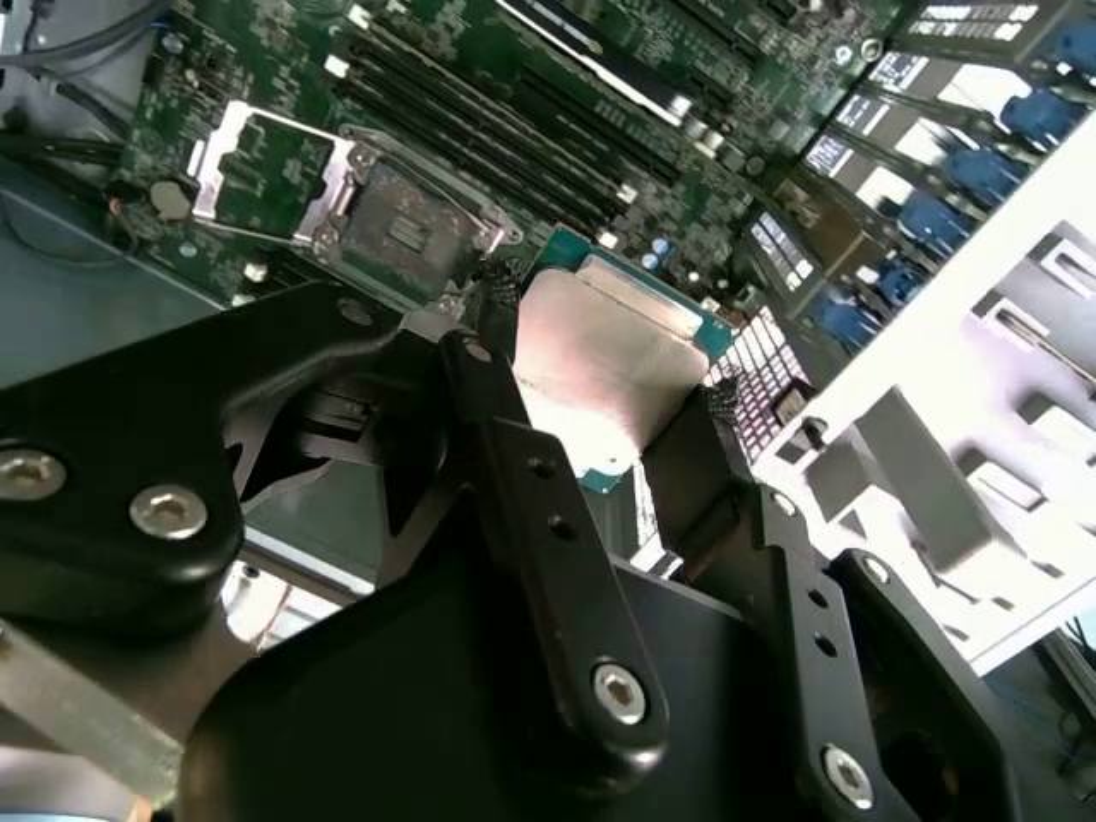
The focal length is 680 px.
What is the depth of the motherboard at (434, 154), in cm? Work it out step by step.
True span ≈ 33.5 cm
Opposite edges: (124, 154), (795, 154)
Apparent span = 795 − 124 = 671 px
Depth = focal length × true span ÷ apparent span = 680 × 33.5 ÷ 671 = 33.9 cm
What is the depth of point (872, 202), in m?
0.244
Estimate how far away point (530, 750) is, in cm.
6.1
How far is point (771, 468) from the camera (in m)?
0.236
